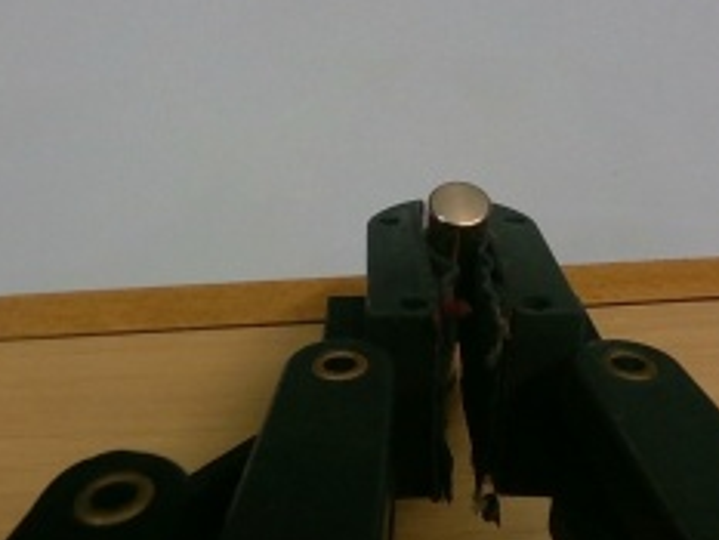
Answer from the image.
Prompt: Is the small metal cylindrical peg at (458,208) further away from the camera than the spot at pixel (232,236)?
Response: nope

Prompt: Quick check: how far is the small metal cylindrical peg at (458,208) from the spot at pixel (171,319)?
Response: 7.7 centimeters

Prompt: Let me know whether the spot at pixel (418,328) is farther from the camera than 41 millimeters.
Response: yep

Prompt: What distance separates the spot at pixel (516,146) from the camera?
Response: 19.1 centimeters

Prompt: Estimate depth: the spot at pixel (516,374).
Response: 7.7 centimeters

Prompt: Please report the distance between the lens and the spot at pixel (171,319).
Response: 14.9 centimeters

